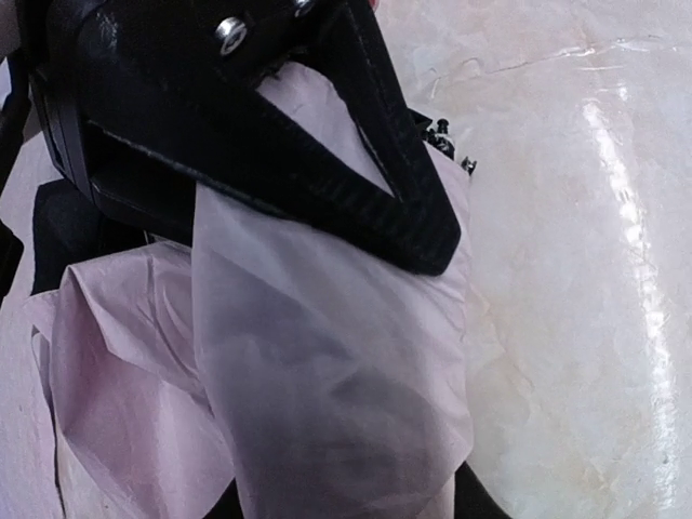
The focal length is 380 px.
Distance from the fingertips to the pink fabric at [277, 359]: 4.8 centimeters.
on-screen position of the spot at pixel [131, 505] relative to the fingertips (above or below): Below.
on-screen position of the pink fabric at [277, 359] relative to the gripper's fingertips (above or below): Above.
